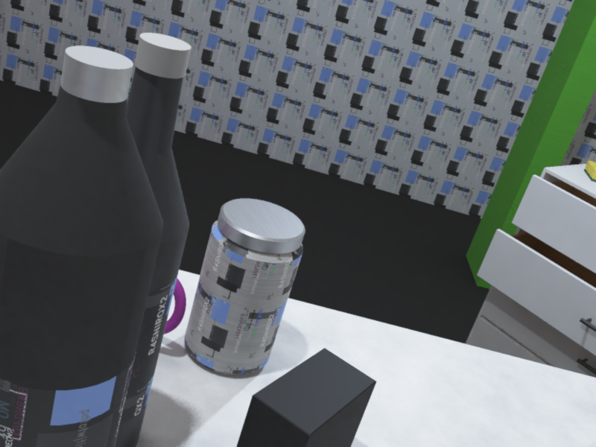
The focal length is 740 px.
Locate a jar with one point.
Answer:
[243,285]

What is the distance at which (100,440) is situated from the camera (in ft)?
1.31

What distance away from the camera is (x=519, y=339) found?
6.858ft

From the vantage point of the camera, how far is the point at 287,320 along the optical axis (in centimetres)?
76.8

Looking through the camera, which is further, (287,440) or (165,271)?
(287,440)

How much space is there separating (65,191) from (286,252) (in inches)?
11.96

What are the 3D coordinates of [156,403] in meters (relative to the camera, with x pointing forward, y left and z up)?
(0.604, 0.116, -0.146)

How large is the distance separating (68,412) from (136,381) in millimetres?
134

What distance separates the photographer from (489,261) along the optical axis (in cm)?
199.2

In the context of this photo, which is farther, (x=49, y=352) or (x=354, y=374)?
(x=354, y=374)

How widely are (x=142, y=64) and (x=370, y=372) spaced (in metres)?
0.41

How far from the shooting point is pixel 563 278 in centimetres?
184.1

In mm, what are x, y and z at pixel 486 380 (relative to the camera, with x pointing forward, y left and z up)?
(770, -195, -163)

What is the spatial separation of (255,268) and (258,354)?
0.303ft

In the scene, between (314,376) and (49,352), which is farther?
(314,376)

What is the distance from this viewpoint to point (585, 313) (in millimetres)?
1807

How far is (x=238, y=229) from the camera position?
0.60 metres

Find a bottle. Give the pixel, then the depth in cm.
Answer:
(74,261), 33.2 cm

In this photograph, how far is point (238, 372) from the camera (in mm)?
656
